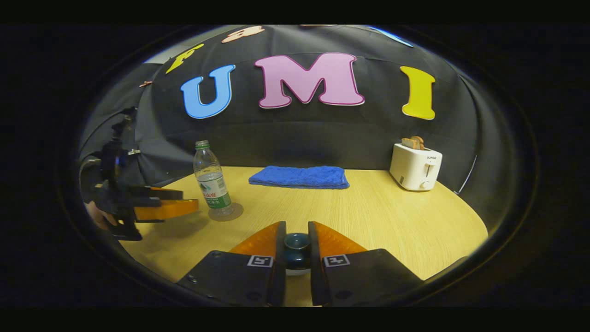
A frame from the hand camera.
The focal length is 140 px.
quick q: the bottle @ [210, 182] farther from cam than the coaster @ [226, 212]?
Nope.
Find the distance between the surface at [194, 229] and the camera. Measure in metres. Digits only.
0.245
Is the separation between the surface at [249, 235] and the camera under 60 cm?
Yep.
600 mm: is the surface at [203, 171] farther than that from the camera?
Nope.
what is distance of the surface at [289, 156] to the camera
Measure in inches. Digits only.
22.8
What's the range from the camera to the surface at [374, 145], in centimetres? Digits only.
47.5
